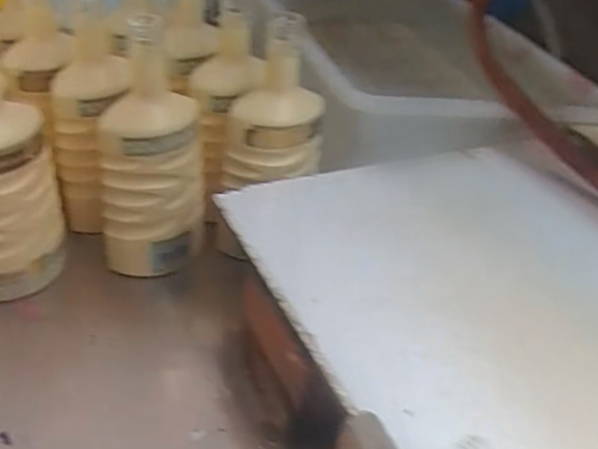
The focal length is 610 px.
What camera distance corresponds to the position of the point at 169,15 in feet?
2.093

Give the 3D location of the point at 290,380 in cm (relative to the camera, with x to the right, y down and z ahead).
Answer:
(-0.7, 12.0, 46.6)

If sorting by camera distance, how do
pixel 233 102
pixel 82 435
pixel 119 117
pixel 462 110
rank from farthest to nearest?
pixel 462 110 → pixel 233 102 → pixel 119 117 → pixel 82 435

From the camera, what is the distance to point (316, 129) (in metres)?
0.589

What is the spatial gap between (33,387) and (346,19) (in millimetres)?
664

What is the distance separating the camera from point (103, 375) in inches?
20.57

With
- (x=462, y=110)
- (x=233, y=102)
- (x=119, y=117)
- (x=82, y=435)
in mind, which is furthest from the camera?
(x=462, y=110)

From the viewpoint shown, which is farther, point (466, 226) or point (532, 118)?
point (532, 118)

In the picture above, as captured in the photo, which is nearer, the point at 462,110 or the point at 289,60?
the point at 289,60

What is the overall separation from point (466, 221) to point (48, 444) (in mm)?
390

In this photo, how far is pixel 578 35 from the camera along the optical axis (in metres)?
0.899

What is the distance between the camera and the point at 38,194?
52.9 centimetres

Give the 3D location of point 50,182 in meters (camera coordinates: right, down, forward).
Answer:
(-0.231, -0.039, 0.553)

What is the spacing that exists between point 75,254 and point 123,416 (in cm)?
21.6

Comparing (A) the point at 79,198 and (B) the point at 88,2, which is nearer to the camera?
(B) the point at 88,2

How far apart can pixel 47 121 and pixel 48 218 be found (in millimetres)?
97

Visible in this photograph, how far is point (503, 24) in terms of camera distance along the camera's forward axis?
89.0cm

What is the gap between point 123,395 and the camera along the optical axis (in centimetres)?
51.0

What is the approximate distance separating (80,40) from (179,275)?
0.848ft

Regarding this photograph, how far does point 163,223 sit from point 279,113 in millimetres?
152

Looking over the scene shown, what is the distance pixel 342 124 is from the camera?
622 mm

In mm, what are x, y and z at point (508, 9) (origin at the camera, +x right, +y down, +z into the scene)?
(283, -294, 868)

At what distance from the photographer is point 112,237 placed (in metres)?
0.584
